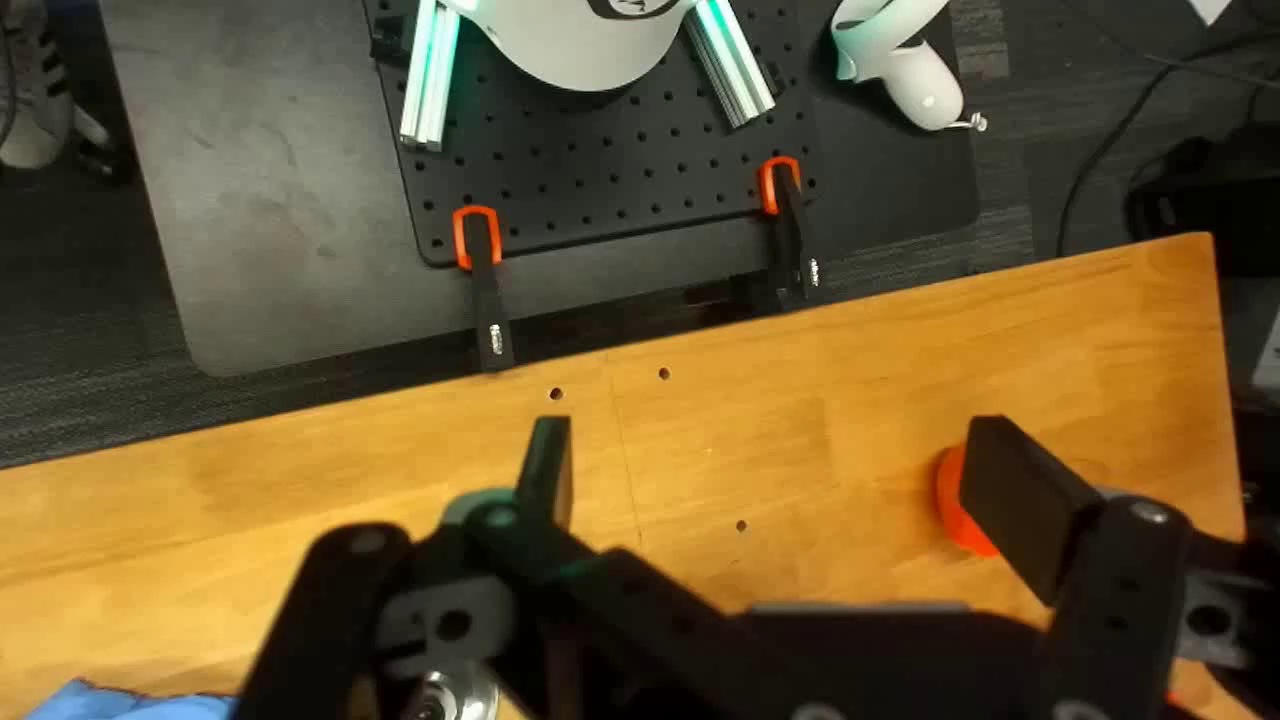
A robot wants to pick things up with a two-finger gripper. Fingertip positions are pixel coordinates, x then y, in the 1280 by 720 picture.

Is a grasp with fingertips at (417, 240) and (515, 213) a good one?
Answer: No

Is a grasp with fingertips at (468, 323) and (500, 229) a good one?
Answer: No

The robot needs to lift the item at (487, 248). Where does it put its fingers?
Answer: [[452, 295], [510, 282]]

